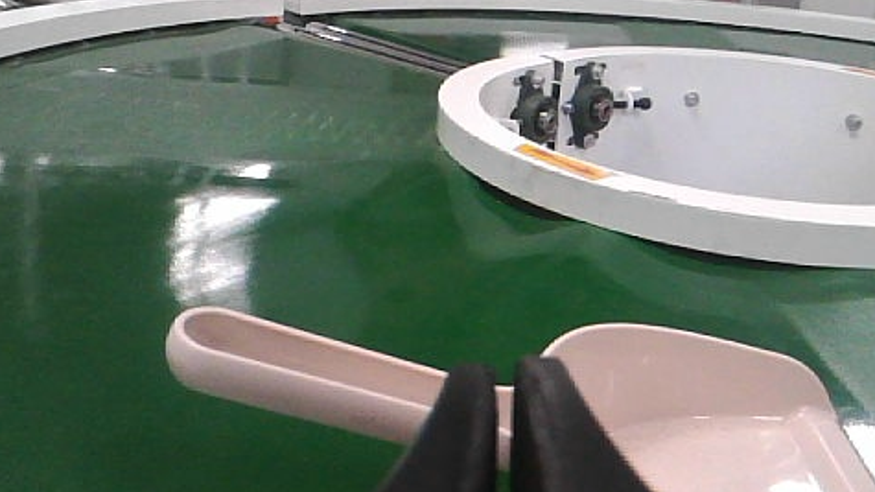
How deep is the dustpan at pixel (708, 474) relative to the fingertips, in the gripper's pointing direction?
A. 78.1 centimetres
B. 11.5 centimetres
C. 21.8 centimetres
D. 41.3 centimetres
C
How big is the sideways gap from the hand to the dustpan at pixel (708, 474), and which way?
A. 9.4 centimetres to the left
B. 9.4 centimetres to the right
B
